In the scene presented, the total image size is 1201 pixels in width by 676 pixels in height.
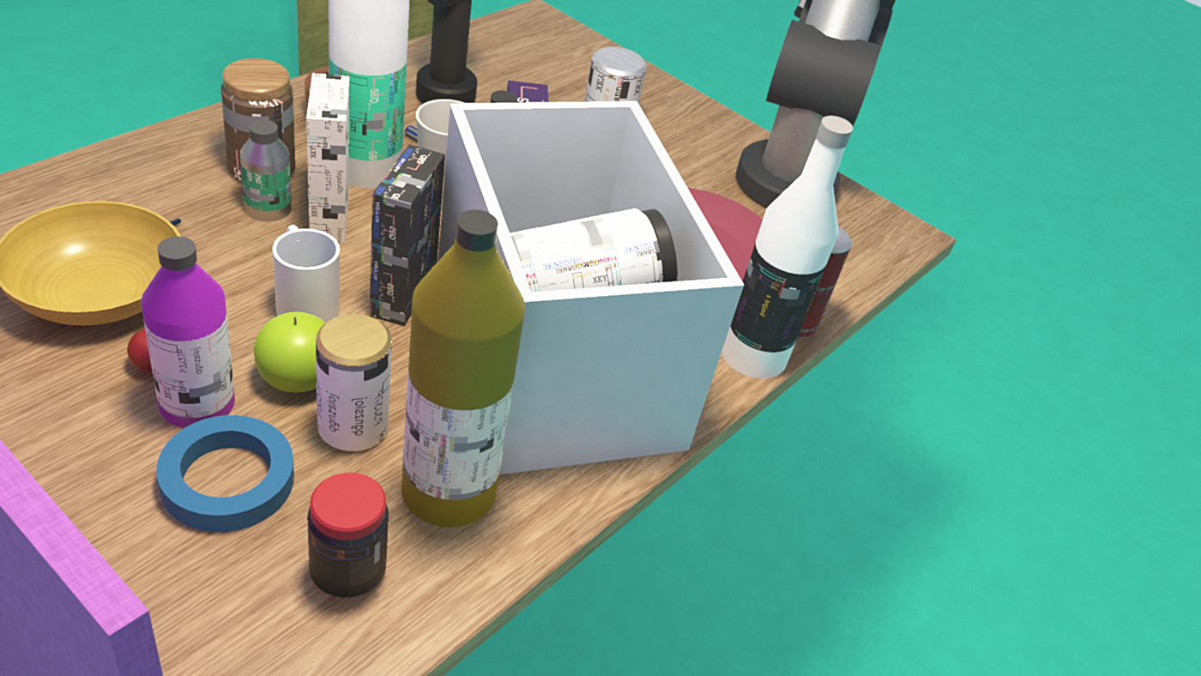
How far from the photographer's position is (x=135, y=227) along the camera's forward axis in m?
1.137

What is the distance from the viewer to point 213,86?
9.550 feet

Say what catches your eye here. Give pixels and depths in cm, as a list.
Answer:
- mug (307, 282): 106.6 cm

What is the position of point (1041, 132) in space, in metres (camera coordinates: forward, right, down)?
(3.513, 1.459, -0.679)

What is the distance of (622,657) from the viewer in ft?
6.013

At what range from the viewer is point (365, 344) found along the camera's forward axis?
935mm

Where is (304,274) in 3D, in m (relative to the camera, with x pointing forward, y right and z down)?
(1.057, -0.295, -0.064)

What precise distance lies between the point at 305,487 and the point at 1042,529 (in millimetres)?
1745

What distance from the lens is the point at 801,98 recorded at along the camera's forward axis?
4.328 feet

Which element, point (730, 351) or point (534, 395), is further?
point (730, 351)

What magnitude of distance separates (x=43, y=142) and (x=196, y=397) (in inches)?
78.62

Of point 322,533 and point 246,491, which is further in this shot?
point 246,491

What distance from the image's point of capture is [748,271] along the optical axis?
3.644ft

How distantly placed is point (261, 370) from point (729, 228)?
0.622 meters

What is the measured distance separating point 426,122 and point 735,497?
1.150 m

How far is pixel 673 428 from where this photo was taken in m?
1.040

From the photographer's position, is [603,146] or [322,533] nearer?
[322,533]

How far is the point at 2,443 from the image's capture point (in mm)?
559
